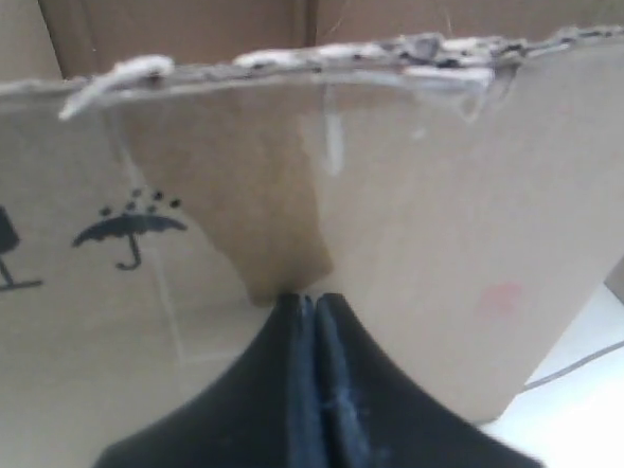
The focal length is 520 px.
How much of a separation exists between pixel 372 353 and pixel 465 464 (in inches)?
1.34

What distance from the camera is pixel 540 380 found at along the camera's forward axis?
0.263 metres

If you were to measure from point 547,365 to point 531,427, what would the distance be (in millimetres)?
37

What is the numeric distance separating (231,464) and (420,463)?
20mm

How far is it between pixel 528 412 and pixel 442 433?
0.215 meters

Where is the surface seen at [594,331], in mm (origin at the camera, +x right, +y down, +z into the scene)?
(152, 53, 284)

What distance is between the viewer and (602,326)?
0.286 meters

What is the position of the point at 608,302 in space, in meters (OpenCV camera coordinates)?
(0.168, 0.038, 0.297)

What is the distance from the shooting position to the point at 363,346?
0.303 ft

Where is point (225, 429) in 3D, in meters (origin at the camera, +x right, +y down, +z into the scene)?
(-0.010, 0.023, 0.063)

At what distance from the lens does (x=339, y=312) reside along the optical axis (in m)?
0.105

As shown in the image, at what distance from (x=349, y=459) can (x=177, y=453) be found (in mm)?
19

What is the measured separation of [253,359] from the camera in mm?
85

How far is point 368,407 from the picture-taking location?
7.2cm

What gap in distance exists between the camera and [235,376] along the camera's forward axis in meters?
0.080

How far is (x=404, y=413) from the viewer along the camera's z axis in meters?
0.071

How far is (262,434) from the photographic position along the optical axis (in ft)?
0.203

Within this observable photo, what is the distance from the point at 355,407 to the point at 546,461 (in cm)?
20.7
